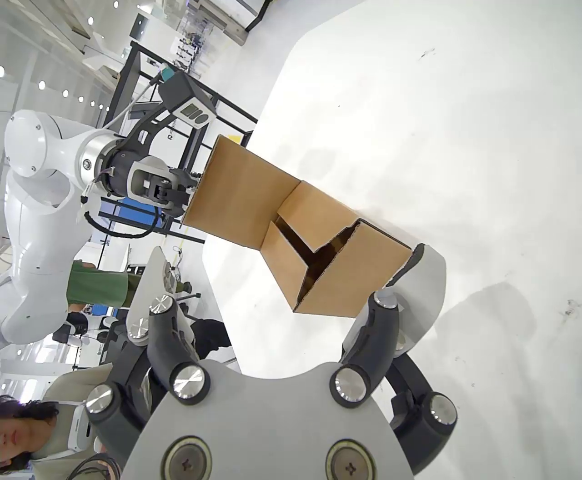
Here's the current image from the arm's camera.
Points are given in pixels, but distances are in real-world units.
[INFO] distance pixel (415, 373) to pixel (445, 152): 18.2 centimeters
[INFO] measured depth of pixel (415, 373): 8.0 centimeters
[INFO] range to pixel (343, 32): 34.8 centimeters
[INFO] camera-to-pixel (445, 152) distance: 17.9 centimeters
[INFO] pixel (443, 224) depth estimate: 16.8 centimeters
